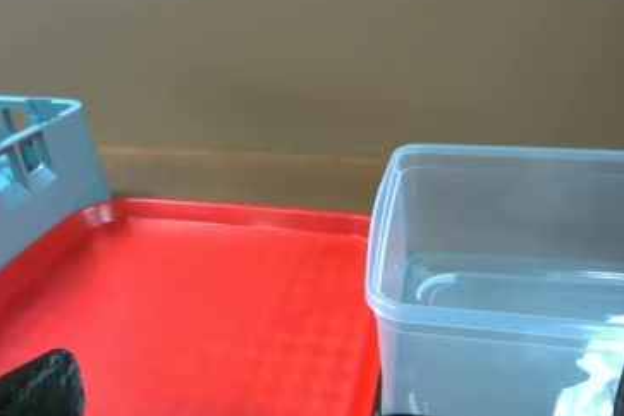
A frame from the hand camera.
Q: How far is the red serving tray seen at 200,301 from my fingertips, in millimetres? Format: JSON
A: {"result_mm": 333}
